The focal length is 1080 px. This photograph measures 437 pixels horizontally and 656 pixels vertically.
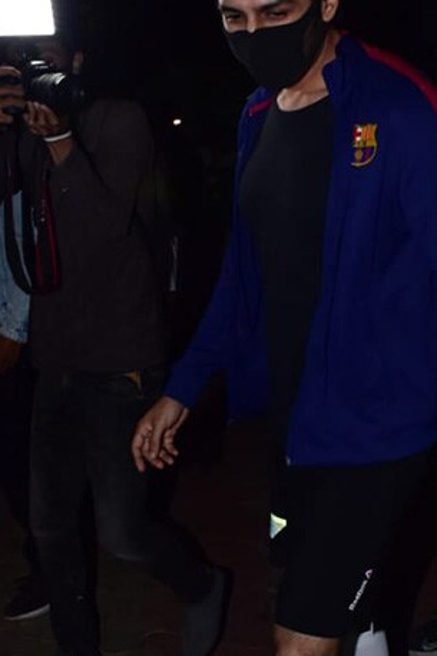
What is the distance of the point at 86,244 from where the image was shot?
355 cm

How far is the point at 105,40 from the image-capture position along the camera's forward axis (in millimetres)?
9694

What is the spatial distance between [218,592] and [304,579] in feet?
5.30

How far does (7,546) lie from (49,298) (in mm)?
1996

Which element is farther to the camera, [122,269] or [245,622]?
[245,622]

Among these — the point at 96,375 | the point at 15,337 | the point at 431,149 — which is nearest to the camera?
the point at 431,149

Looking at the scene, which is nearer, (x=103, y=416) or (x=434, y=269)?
(x=434, y=269)

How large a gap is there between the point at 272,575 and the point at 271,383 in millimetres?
1987

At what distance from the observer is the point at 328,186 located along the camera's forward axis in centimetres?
249

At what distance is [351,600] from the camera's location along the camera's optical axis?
8.06ft

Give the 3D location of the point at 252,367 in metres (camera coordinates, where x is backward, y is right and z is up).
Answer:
(-3.00, 0.10, -0.11)

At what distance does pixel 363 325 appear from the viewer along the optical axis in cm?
244

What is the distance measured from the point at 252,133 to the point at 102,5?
750cm

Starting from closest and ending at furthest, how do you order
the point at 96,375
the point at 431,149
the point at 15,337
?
the point at 431,149 → the point at 96,375 → the point at 15,337

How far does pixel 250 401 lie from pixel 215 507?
107 inches

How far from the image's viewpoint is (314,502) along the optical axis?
2.51m

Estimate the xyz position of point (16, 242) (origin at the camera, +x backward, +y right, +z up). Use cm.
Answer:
(-369, -67, 28)

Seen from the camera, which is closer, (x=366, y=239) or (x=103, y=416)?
(x=366, y=239)

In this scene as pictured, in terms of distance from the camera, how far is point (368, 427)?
8.01 feet

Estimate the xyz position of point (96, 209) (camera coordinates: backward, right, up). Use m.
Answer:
(-3.50, -0.38, 0.37)

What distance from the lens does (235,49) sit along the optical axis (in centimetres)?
258

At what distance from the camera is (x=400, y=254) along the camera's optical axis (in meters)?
2.41
